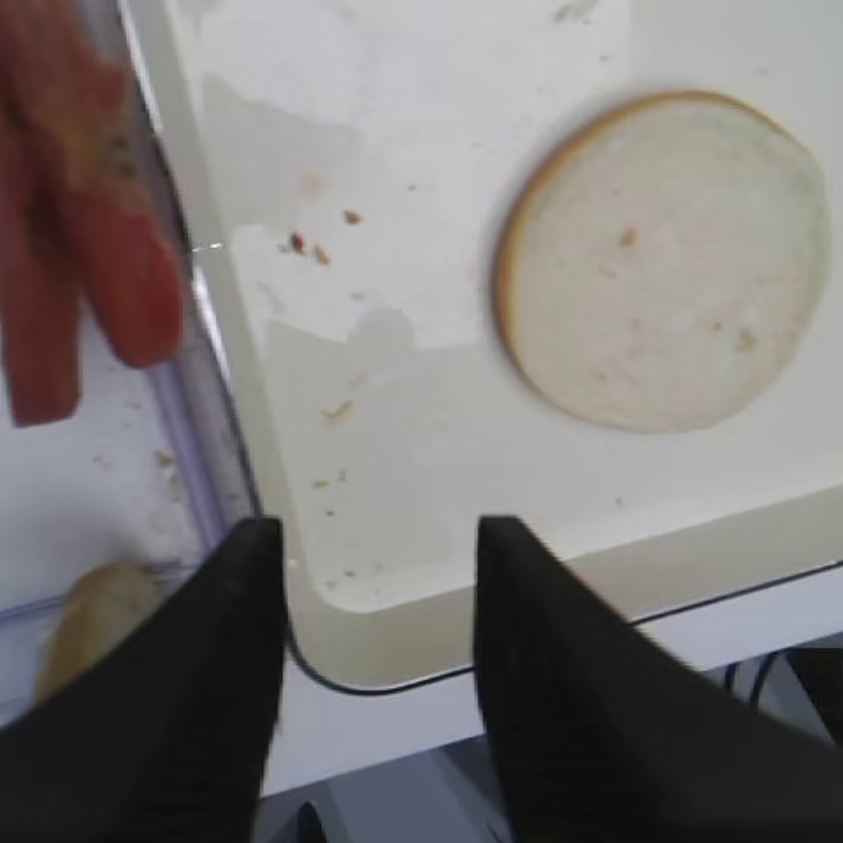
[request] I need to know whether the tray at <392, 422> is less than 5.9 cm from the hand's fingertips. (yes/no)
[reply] no
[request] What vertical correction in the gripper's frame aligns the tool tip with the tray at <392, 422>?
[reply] down 3.0 cm
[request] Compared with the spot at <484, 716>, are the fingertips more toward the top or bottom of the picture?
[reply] top
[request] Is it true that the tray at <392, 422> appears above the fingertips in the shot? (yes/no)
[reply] yes
